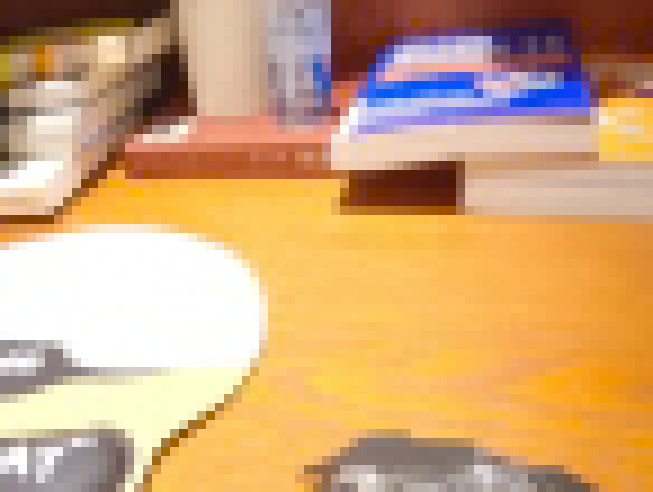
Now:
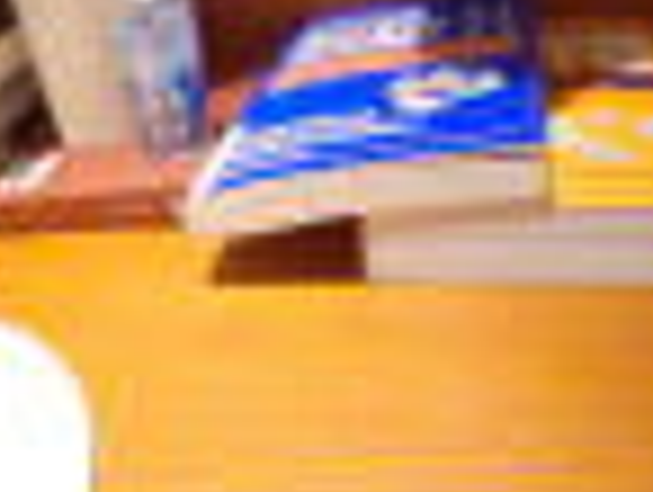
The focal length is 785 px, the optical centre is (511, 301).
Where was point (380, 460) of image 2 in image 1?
[483, 307]
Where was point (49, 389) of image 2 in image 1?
[221, 263]
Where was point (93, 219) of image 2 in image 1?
[228, 167]
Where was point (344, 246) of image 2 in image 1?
[446, 183]
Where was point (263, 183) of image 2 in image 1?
[393, 132]
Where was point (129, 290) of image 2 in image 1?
[272, 213]
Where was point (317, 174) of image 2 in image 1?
[434, 126]
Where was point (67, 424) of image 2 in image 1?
[238, 285]
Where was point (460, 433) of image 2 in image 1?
[538, 295]
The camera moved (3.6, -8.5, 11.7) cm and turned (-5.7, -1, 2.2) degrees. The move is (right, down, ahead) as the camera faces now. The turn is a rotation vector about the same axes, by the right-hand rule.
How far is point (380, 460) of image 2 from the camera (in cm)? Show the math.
Match in image 1: (483, 307)
Lens distortion: small
Without the rotation = (483, 307) rotated by (5.7, 1, -2.2) degrees = (495, 230)
Disparity in y = 230 − 460 = -230 px
Pixels from centre = 230 − 301 = -71 px
Depth = (focal length × move down − pixels from centre × move ahead) / disparity = (785 × (-8.5) − (-71) × 11.7) / (-230) = (-6672.5 − (-830.7)) / (-230) = -5841.8 / (-230) = 25.4 cm
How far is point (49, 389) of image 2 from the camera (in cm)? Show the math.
Match in image 1: (221, 263)
Lens distortion: too large to triangulate
Estimated depth ≈ 26.9 cm
